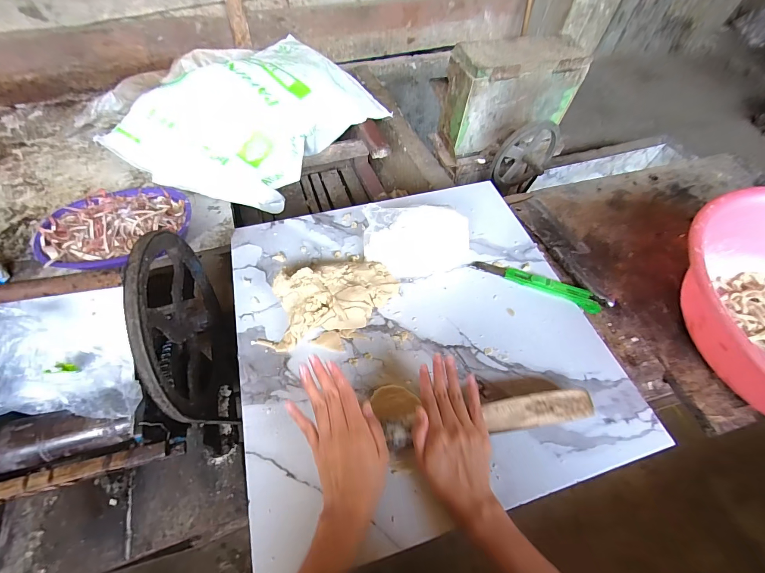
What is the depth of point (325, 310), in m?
0.437
